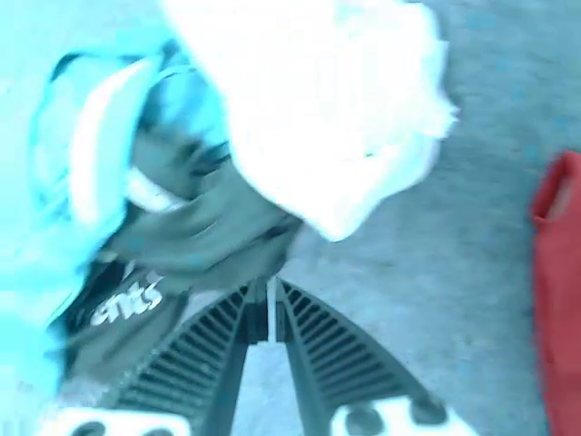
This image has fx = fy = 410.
Query: Is the spot at <297, 252> less than 60 centimeters away from where the picture was taken?
Result: Yes.
Query: For the log: distance between the spot at <14, 145> and the spot at <123, 16>? A rough figure will do.
Result: About 12 centimeters apart.
Query: Does the spot at <385, 33> sit beyond the 10 centimeters mark from the camera?
Result: Yes.
Query: Depth comparison between the spot at <123, 16> and the spot at <375, 158>: which is farther?
Result: The spot at <123, 16> is farther.
Query: For this image, is the camera closer to the spot at <329, 391> or not, when compared with the spot at <359, 78>?
Result: Yes.
Query: Can you tell how far the spot at <14, 145> is from the camera? A rough figure will do.
Result: 22 centimeters, roughly.
